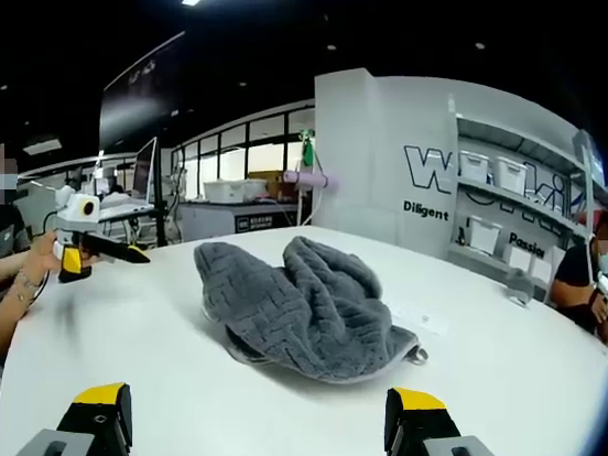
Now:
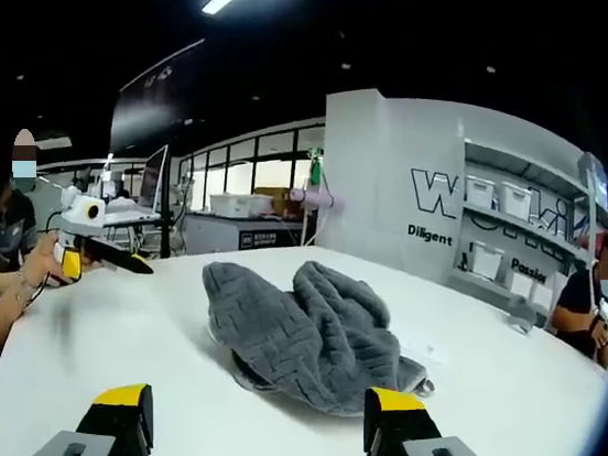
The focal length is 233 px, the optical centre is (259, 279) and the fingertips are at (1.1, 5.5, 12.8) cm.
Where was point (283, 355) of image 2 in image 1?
[273, 325]
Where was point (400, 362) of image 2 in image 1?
[391, 330]
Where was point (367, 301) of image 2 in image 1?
[357, 272]
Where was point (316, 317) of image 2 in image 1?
[304, 288]
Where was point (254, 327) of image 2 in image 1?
[245, 302]
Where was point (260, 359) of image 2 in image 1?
[252, 331]
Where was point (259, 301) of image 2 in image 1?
[248, 275]
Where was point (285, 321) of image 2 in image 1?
[274, 292]
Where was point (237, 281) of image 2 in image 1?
[226, 258]
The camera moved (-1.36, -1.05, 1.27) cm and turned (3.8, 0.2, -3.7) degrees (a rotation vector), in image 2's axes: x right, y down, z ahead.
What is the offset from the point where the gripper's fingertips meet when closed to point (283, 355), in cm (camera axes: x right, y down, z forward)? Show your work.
Match in image 1: (273, 325)
Lens distortion: too large to triangulate
Depth by eye ≈ 21.8 cm
Right of the camera ≈ 2.4 cm
Down from the camera ≈ 7.4 cm
Offset = (right, down, depth) - fingertips = (2.4, 7.4, 21.8) - (1.1, 5.5, 12.8) = (1.3, 1.9, 9.0) cm
Between the fingers? no
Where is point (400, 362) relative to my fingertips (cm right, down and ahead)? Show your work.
Match in image 1: (391, 330)
Lens distortion: too large to triangulate
Depth by eye ≈ 22.0 cm
Right of the camera ≈ 16.3 cm
Down from the camera ≈ 9.6 cm
Offset = (right, down, depth) - fingertips = (16.3, 9.6, 22.0) - (1.1, 5.5, 12.8) = (15.2, 4.1, 9.2) cm
Between the fingers? no
